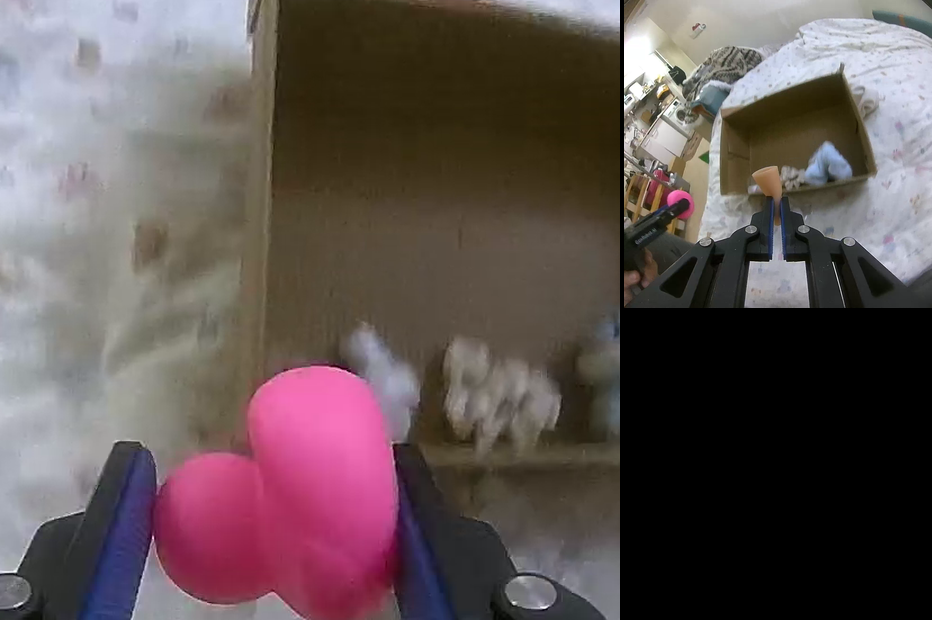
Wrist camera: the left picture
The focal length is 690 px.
Given the open cardboard box at <521, 75> and the pink soft toy at <293, 504>, the farther one from the lens is the open cardboard box.
The 3D distance between the open cardboard box at <521, 75> and the beige plush at <500, 392> comes to 15.1 cm.
From where the picture was taken, the spot at pixel <37, 616> is about 7.4 cm away.
Seen from the camera, of the spot at pixel <495, 586> and the spot at pixel <94, 350> the further one is the spot at pixel <94, 350>.
Of the two, the spot at pixel <432, 430> and the spot at pixel <10, 549>, the one nearest the camera is the spot at pixel <10, 549>.
Relative to the camera, the beige plush at <500, 392> sits at a depth of 31.3 cm.
